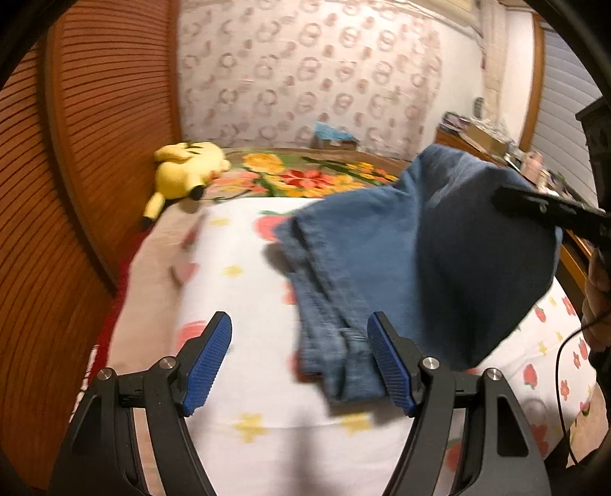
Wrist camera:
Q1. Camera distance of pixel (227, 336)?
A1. ~10.3cm

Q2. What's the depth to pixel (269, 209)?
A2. ~32.5cm

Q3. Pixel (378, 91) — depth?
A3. ~155.4cm

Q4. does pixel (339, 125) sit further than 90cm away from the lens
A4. Yes

